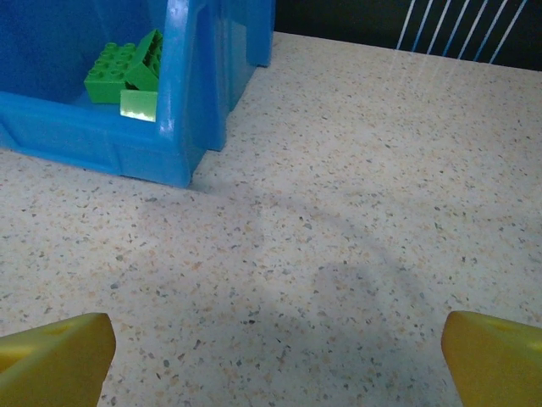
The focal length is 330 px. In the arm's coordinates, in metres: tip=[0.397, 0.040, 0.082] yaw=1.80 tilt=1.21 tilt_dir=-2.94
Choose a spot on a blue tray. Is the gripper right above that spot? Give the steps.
Blue tray: pixel (217, 40)
Where the gripper would land: (265, 393)
Error right in the picture: about -0.034 m
Error up in the picture: about 0.155 m
Picture right, in the arm's axes = (cos(yaw), sin(yaw)) = (cos(1.80), sin(1.80)) = (-0.227, 0.974)
Picture up, in the arm's axes = (-sin(yaw), cos(yaw)) = (-0.974, -0.227)
Move = error right * picture right + error up * picture up = -0.034 * (-0.227, 0.974) + 0.155 * (-0.974, -0.227) = (-0.143, -0.068) m
Goal = tip + move = (0.397, 0.040) + (-0.143, -0.068) = (0.254, -0.028) m
Distance to move = sqrt((-0.143)^2 + (-0.068)^2) = 0.158 m
Lined up (within 0.02 m)? 0.158 >= 0.02, so no
